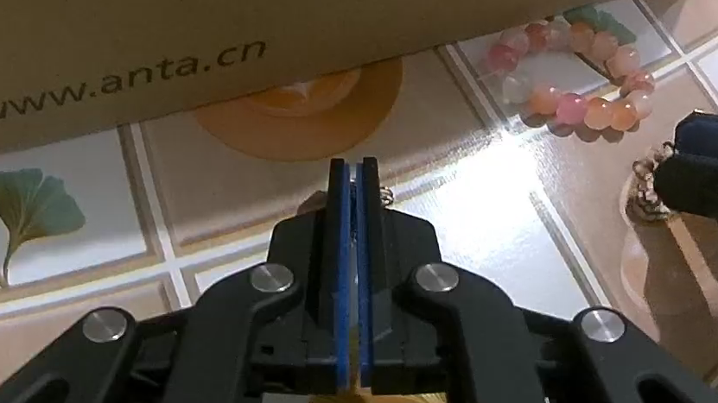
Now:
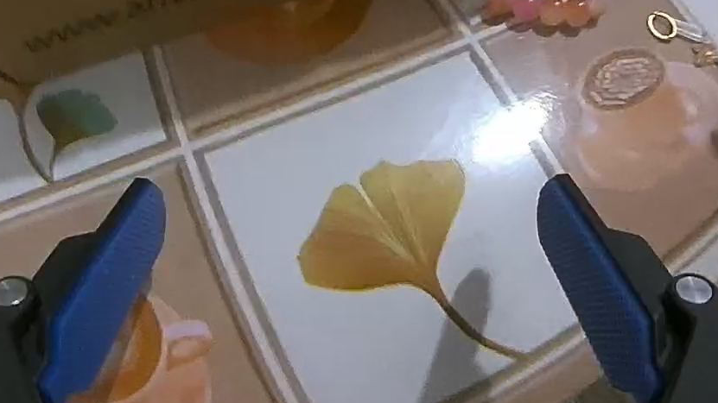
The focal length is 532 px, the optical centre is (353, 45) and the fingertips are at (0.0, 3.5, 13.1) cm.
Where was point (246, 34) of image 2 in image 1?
[248, 121]
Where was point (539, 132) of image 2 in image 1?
[582, 254]
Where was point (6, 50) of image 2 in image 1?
out of view
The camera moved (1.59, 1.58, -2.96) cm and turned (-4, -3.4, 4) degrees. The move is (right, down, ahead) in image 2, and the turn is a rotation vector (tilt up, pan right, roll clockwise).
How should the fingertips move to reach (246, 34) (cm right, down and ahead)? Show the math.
Same point in image 1: (248, 121)
Lens distortion: small
Without the rotation = (248, 121) rotated by (4, 3.4, -4) degrees = (285, 89)
Disparity in y = 89 - 34 = 55 px
Pixels from centre = 89 - 45 = 44 px
Depth = (focal length × move down - pixels from centre × move ahead) / disparity = (532 × 1.58 - 44 × (-2.96)) / 55 = (840.56 - (-130.24)) / 55 = 970.8 / 55 = 17.7 cm
Right of the camera = (x - centre x) × depth / focal length = (246 - 353) × 17.7 / 532 = -3.6 cm
Down from the camera = (y - centre y) × depth / focal length = (34 - 45) × 17.7 / 532 = -0.4 cm
Offset = (right, down, depth) - fingertips = (-3.6, -0.4, 17.7) - (0.0, 3.5, 13.1) = (-3.6, -3.9, 4.6) cm
Between the fingers? no
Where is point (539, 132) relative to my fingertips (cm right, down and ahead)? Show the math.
Same point in image 1: (582, 254)
Lens distortion: too large to triangulate
Depth by eye ≈ 15.6 cm
Right of the camera ≈ 5.8 cm
Down from the camera ≈ 2.7 cm
Offset = (right, down, depth) - fingertips = (5.8, 2.7, 15.6) - (0.0, 3.5, 13.1) = (5.8, -0.8, 2.5) cm
Between the fingers? no
